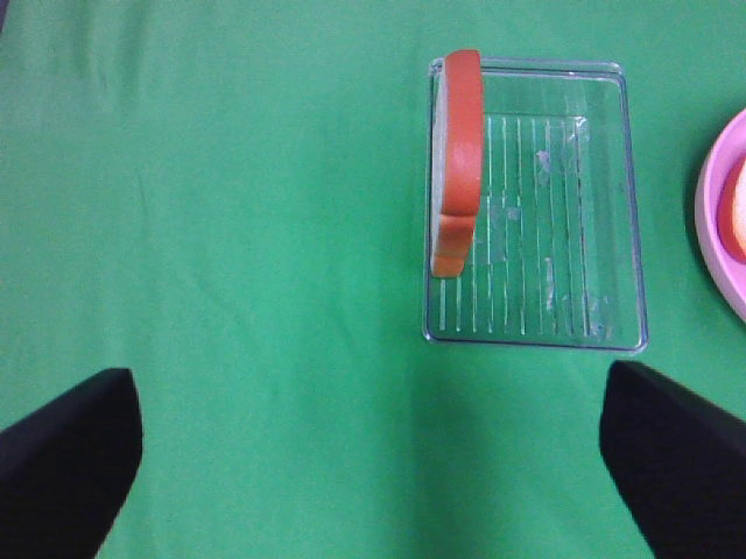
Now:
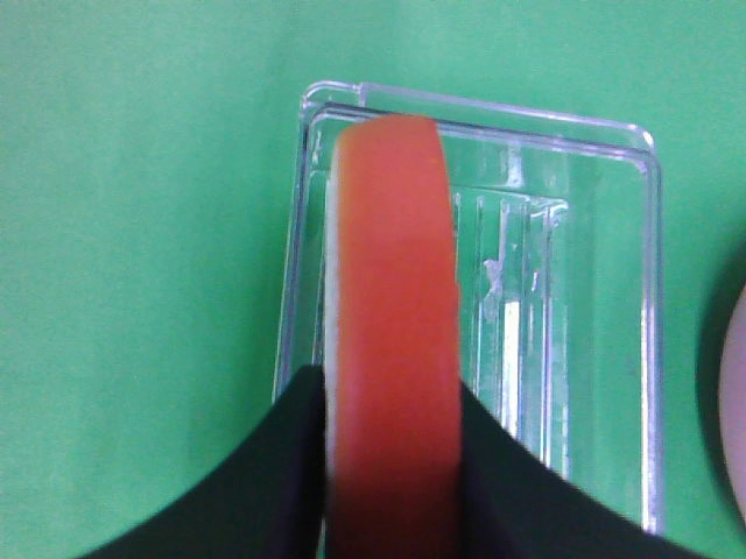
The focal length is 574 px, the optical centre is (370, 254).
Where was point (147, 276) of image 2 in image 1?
[352, 170]
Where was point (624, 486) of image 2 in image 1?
[627, 260]
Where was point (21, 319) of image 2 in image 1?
[296, 192]
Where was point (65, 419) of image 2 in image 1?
[320, 238]
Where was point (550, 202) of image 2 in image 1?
[576, 118]
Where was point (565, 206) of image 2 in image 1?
[585, 120]
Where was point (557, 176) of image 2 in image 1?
[575, 99]
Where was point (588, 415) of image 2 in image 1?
[607, 233]
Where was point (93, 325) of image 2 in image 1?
[329, 194]
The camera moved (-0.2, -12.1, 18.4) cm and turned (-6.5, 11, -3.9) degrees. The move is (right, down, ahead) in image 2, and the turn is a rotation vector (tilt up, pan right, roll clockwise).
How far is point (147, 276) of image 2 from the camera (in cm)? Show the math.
In image 1: (352, 170)
Lens distortion: small
Corrected for the turn = (352, 170) rotated by (6.5, -11, 3.9) degrees = (246, 94)
Parallax in y = 94 − 276 = -182 px
Pixels from centre = 94 − 254 = -160 px
Depth = (focal length × move down − pixels from centre × move ahead) ÷ parallax = (574 × (-12.1) − (-160) × 18.4) ÷ (-182) = (-6945.4 − (-2944)) ÷ (-182) = -4001.4 ÷ (-182) = 22.0 cm
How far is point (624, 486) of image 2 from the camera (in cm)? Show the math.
In image 1: (627, 260)
Lens distortion: small
Corrected for the turn = (627, 260) rotated by (6.5, -11, 3.9) degrees = (506, 209)
Parallax in y = 209 − 486 = -277 px
Pixels from centre = 209 − 254 = -45 px
Depth = (focal length × move down − pixels from centre × move ahead) ÷ parallax = (574 × (-12.1) − (-45) × 18.4) ÷ (-277) = (-6945.4 − (-828)) ÷ (-277) = -6117.4 ÷ (-277) = 22.1 cm
